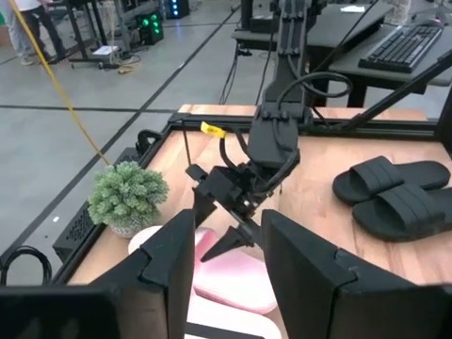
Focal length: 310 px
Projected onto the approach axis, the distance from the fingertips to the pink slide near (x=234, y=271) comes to 0.271 metres.
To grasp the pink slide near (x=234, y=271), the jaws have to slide right.
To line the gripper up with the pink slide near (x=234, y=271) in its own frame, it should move 0.035 metres right and 0.232 metres down.
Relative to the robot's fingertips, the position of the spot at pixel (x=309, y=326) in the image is lower.
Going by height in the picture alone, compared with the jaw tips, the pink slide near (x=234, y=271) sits lower.
